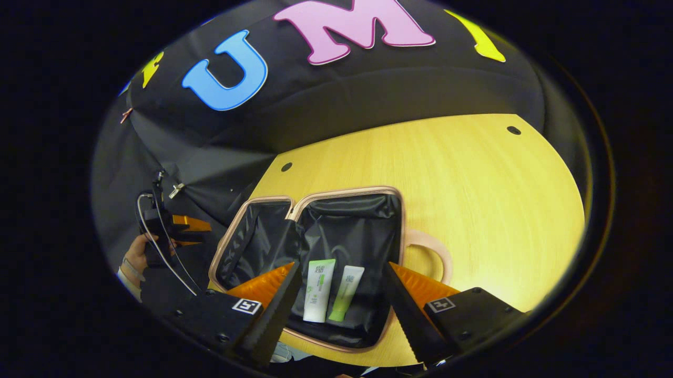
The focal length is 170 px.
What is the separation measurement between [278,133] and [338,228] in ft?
1.54

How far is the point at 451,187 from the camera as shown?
0.29 m

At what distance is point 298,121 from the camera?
51.8cm

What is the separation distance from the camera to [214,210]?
67.2cm

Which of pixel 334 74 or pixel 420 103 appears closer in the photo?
pixel 334 74

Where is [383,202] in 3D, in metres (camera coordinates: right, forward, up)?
(0.080, 0.288, -0.019)

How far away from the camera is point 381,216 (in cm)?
30.3

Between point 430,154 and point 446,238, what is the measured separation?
253 mm

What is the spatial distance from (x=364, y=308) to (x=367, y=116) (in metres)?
0.57

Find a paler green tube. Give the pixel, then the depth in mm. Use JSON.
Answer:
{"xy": [346, 292], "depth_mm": 224}

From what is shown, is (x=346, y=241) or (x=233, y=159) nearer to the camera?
(x=346, y=241)

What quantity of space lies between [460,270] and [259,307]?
274 mm

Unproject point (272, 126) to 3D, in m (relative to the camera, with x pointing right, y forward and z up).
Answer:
(-0.238, 0.531, 0.276)

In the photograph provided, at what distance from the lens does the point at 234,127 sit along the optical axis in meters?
0.50

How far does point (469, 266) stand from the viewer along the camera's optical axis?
18.1 cm

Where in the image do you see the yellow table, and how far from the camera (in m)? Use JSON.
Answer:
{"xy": [462, 173], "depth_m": 0.296}

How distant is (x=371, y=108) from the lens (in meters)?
0.46

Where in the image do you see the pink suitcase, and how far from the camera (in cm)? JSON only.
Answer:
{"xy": [344, 192], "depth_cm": 31.4}

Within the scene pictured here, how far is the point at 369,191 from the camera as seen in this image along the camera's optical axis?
292 millimetres

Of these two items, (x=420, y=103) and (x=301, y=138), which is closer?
(x=420, y=103)
